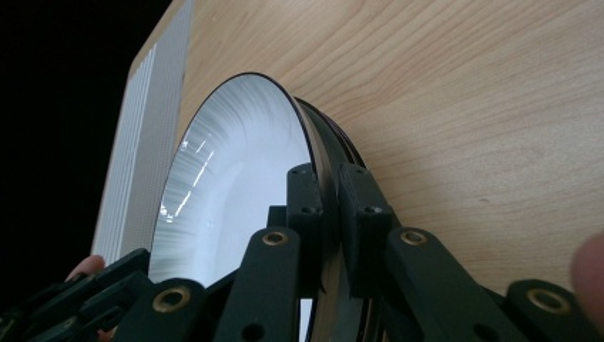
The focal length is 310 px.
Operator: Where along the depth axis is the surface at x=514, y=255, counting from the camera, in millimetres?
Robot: I'd estimate 105 mm.
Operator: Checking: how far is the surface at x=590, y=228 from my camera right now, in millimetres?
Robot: Roughly 94 mm from the viewpoint.
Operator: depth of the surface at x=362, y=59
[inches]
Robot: 7.1 in from the camera.
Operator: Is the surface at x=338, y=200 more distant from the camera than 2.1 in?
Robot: Yes
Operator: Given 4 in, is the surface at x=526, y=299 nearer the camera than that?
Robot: Yes
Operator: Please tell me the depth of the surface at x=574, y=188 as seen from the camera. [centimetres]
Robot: I'd estimate 9.8 cm.
